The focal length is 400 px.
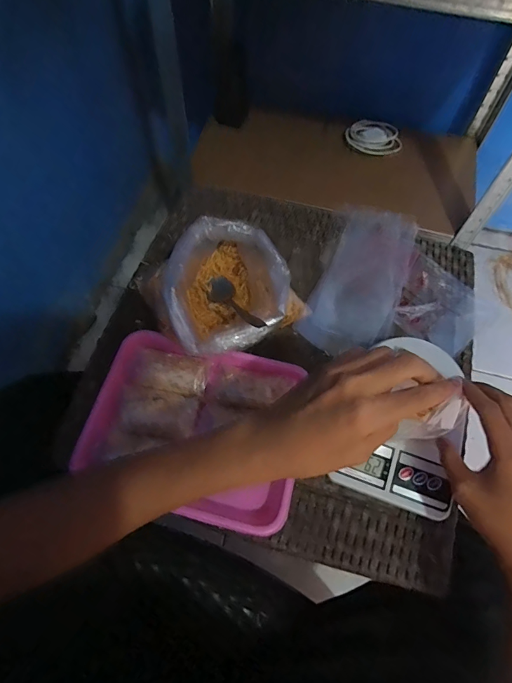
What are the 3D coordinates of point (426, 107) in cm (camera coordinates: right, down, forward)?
(37.0, -50.8, 87.5)

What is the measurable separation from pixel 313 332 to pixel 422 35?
676mm

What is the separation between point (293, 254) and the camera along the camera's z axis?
56.3 centimetres

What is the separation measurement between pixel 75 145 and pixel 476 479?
885 millimetres

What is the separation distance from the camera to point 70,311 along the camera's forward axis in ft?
3.246

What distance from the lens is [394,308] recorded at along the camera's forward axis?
0.522 metres

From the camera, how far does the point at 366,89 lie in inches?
32.53

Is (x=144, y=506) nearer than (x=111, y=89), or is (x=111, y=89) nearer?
(x=144, y=506)

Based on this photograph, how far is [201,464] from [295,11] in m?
0.851

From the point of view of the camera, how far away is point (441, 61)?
2.653 ft

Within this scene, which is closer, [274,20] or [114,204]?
[274,20]

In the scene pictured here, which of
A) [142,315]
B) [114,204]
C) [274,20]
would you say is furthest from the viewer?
[114,204]

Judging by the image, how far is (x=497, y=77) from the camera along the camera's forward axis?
0.781 meters

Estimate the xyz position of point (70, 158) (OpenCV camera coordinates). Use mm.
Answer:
(-372, -367, 809)

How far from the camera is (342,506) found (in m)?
0.417

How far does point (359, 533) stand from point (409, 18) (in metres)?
0.876

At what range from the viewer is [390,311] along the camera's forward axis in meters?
0.520

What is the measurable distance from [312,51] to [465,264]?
0.545 m

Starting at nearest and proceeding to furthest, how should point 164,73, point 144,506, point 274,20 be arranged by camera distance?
point 144,506 → point 164,73 → point 274,20

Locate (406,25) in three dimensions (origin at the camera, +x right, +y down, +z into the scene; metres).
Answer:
(0.280, -0.588, 0.751)

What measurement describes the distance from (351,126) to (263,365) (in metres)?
0.655

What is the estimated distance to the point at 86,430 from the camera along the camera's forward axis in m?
0.415
